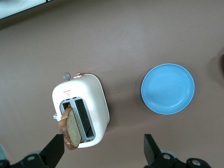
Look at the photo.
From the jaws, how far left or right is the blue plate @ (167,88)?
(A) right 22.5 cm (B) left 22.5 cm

A

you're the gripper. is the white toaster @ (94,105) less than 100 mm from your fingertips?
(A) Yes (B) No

B

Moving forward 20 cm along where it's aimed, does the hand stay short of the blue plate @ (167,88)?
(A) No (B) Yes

B

